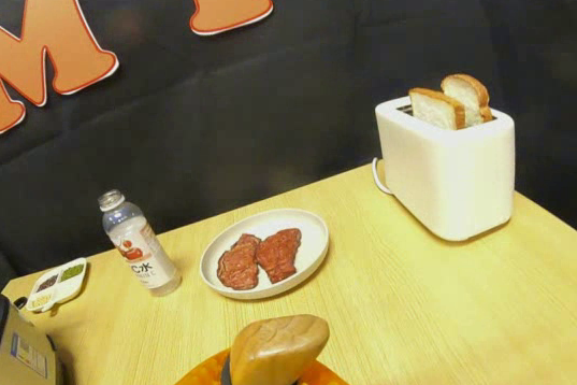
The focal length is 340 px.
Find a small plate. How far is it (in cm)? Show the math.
Position in the image: (273, 220)
Opposite edges: (208, 284), (326, 224)
Apparent size = √((326 − 208)² + (284 − 224)²) = 132 px
Real size ≈ 20.8 cm
Depth = focal length × real size ÷ apparent size = 340 × 20.8 ÷ 132 = 53.6 cm
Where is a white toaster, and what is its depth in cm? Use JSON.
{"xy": [449, 167], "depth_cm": 33.6}
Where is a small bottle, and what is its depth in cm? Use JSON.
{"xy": [129, 231], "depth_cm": 47.6}
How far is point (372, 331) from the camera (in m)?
0.324
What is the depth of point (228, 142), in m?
0.695
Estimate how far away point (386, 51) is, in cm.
61.1
